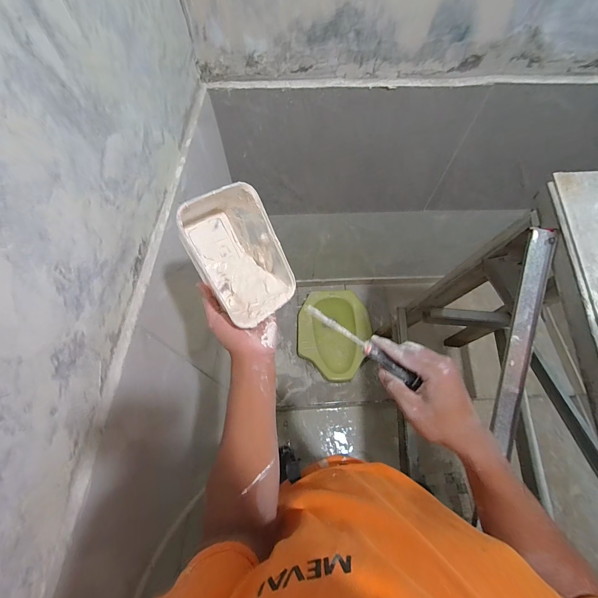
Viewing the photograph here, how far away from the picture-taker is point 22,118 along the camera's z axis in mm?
290

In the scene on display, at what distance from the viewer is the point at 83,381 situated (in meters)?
0.385

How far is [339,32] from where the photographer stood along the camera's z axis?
65.3 centimetres

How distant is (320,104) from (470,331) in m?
1.151

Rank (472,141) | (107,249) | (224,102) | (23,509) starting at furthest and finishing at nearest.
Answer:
(472,141) > (224,102) > (107,249) > (23,509)

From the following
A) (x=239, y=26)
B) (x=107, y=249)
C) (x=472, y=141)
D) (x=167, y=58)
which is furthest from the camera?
(x=472, y=141)

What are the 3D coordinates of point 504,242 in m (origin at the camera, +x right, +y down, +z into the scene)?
(0.399, -0.110, 0.594)

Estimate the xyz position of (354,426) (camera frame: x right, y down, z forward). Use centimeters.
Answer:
(25.6, 58.5, 140.3)

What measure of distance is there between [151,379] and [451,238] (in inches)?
50.13

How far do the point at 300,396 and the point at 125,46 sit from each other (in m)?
1.272

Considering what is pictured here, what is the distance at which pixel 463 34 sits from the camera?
0.662 m

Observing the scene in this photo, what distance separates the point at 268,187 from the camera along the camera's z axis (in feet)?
3.323

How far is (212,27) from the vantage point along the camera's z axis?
63.6cm

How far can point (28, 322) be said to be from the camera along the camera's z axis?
0.304 metres

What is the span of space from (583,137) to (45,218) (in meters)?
1.304

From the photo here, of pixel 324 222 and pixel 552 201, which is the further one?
pixel 324 222

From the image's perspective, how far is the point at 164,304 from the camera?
1.863 feet

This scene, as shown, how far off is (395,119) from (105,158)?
72.4 cm

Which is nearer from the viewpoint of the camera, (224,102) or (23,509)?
(23,509)

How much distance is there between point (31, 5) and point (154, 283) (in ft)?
1.131

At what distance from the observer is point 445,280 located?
0.828 metres

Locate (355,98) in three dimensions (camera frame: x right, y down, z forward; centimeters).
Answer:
(14.1, -50.3, 76.5)

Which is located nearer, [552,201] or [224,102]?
[552,201]
